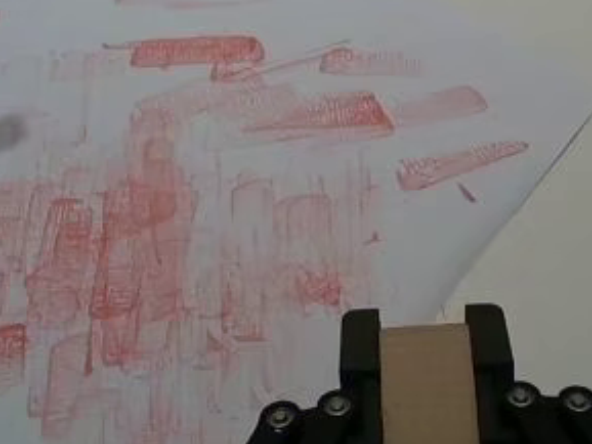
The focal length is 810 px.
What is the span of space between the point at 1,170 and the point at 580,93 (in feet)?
0.586

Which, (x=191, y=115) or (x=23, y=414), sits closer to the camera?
(x=23, y=414)

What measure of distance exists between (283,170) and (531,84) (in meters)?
0.087

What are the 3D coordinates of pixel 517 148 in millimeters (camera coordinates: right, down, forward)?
(68, -23, 242)

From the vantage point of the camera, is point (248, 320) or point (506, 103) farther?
point (506, 103)

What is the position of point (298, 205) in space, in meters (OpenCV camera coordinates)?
(0.001, -0.005, 0.233)

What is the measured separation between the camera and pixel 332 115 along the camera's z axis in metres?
0.251

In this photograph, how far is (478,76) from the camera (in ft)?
0.843

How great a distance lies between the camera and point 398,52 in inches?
10.39

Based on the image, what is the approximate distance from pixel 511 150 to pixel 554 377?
0.072 m

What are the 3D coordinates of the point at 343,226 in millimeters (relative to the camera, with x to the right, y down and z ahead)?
(14, 1, 229)

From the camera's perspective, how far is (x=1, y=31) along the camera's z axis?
0.274 meters

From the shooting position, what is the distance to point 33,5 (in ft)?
0.920

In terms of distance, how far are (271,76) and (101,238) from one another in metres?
0.074

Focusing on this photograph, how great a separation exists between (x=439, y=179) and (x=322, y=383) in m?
0.071

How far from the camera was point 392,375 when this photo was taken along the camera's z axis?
0.155 m

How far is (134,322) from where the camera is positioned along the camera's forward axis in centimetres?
21.6

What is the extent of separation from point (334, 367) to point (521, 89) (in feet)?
0.366

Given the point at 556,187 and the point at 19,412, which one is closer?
the point at 19,412

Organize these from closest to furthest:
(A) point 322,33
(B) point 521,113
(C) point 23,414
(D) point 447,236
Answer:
(C) point 23,414
(D) point 447,236
(B) point 521,113
(A) point 322,33

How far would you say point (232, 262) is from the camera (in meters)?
0.224

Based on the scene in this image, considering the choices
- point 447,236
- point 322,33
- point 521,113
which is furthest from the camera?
point 322,33

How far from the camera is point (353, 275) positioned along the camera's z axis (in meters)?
0.220
